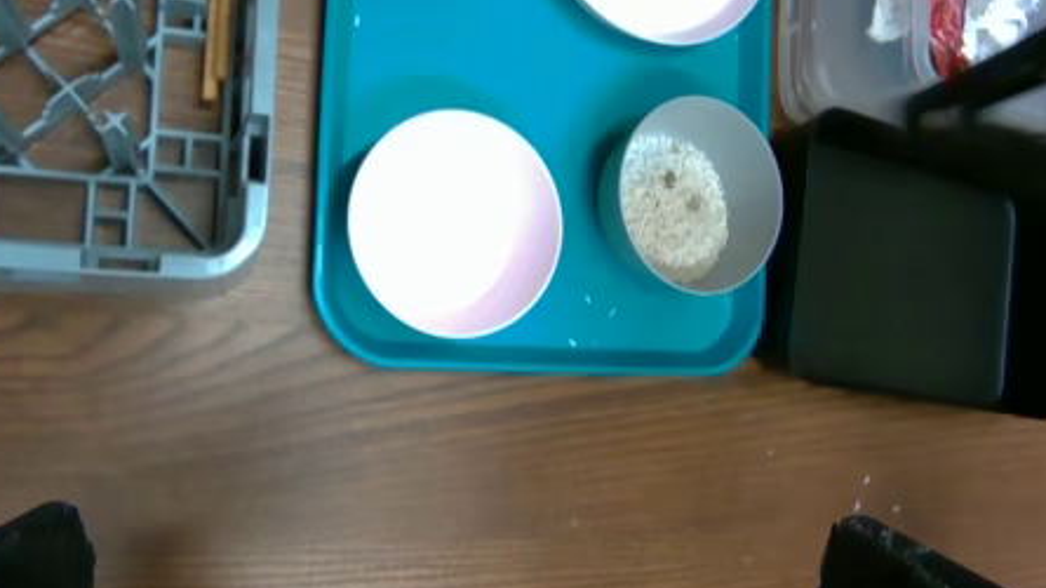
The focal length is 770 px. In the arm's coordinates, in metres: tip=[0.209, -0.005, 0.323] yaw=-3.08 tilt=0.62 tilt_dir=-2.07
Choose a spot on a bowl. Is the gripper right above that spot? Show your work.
Bowl: at (452, 212)
Going straight down, the gripper lands at: (233, 372)
Error right in the picture ≈ 0.115 m
Error up in the picture ≈ 0.089 m
Picture right, in the arm's axes = (cos(yaw), sin(yaw)) = (cos(-3.08), sin(-3.08)) = (-0.998, -0.062)
Picture up, in the arm's axes = (-sin(yaw), cos(yaw)) = (0.062, -0.998)
Move = error right × picture right + error up × picture up = 0.115 × (-0.998, -0.062) + 0.089 × (0.062, -0.998) = (-0.109, -0.096) m
Target = tip + move = (0.209, -0.005) + (-0.109, -0.096) = (0.100, -0.101) m
Distance to move = √((-0.109)² + (-0.096)²) = 0.145 m
Lined up (within 0.02 m)? 0.145 ≥ 0.02, so no
